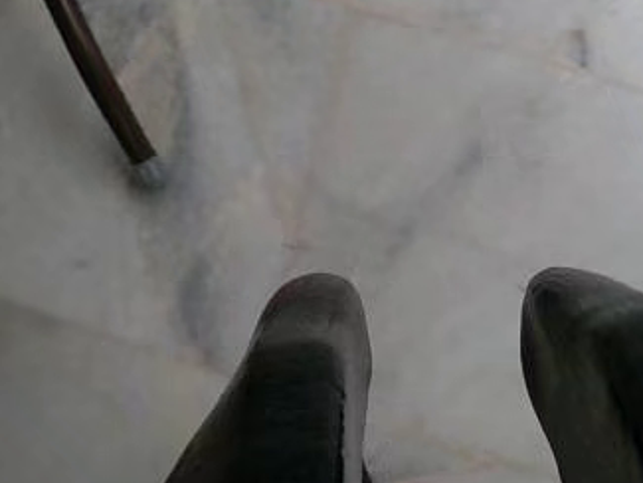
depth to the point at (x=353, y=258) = 25.9 inches
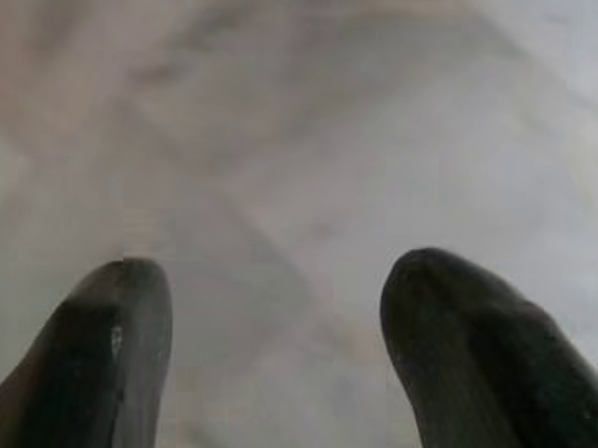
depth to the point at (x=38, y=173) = 30.9 inches
